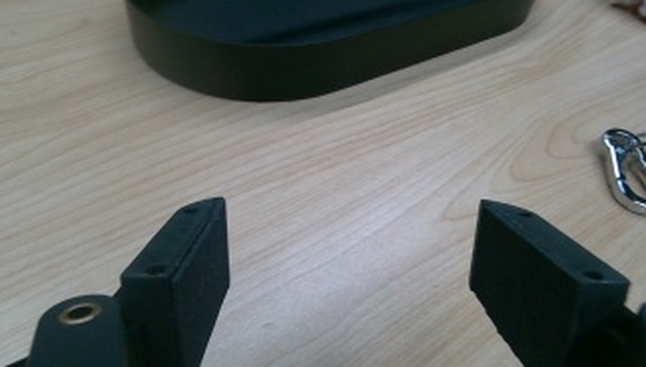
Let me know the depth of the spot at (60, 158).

17.8 cm

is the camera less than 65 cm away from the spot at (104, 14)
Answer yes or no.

yes

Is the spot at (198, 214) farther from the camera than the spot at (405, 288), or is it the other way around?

the spot at (405, 288)

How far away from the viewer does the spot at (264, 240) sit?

16.1 cm

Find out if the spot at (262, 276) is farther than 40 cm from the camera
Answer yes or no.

no

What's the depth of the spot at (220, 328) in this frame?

13.5 cm

